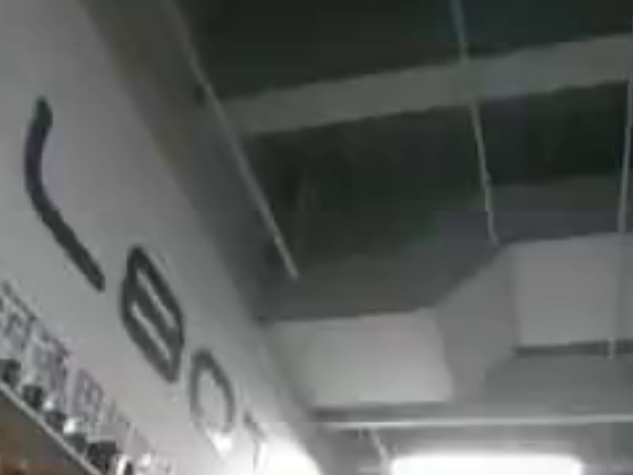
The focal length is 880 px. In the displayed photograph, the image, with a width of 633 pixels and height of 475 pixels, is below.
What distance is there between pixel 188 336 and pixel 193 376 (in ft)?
0.61

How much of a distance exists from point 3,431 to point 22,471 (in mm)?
127

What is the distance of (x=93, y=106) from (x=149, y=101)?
20.77 inches

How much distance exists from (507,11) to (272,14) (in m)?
1.05

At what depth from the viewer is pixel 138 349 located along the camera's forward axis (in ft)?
11.49

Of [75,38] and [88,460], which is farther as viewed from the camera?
[75,38]

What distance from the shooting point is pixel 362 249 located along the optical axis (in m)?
4.77

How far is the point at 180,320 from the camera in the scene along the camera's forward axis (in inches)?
154.50

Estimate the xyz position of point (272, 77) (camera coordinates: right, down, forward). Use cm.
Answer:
(-20.0, -66.5, 379.6)

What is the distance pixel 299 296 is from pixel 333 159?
2.492ft

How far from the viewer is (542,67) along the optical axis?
3.41 meters

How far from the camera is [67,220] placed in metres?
3.07

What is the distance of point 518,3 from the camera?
3.45 metres

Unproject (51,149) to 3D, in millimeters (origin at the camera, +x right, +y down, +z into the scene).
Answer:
(-940, -312, 3039)

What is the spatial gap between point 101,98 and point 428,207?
1.94 m

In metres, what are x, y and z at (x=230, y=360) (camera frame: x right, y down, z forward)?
(-0.451, 0.632, 4.457)

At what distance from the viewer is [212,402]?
13.627 feet

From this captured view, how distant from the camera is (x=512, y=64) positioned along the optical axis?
3.42 m

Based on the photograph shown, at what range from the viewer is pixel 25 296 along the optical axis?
9.077ft
